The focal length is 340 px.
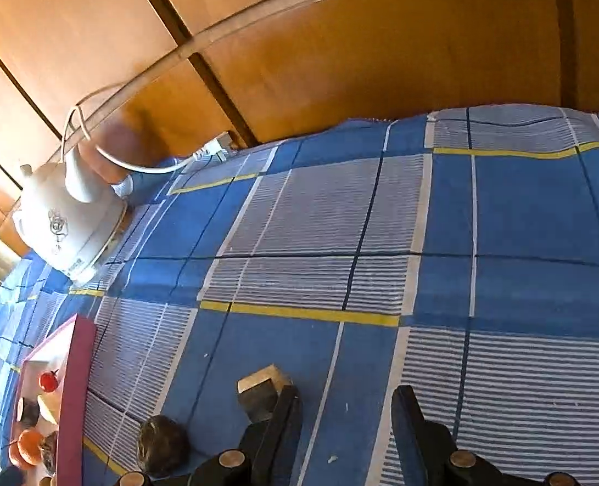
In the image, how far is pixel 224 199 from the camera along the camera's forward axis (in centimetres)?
36.2

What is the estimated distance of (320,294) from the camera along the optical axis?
8.86 inches

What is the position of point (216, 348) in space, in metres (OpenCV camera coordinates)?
(-0.063, 0.076, 0.237)

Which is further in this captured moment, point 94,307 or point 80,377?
point 94,307

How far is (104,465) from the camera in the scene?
0.688 feet

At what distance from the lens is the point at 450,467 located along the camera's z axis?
0.209 feet

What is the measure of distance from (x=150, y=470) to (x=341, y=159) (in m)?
0.299

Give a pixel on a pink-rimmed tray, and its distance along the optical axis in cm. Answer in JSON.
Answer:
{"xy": [74, 405], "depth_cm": 25.1}

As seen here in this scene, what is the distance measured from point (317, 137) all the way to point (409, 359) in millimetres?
257

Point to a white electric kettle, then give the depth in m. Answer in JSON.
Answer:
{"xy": [68, 218], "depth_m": 0.382}

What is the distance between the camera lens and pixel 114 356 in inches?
11.28

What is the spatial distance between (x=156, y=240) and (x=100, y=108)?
0.937 feet

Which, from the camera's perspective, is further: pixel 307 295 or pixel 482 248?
pixel 307 295

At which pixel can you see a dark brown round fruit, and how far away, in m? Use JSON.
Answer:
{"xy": [162, 444], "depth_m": 0.178}

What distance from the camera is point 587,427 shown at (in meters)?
0.099

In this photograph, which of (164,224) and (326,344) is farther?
(164,224)

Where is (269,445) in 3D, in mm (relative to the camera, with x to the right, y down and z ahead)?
(-9, 52, 76)

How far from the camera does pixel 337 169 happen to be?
304mm

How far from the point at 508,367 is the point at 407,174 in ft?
0.560

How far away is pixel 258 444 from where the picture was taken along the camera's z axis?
78 mm
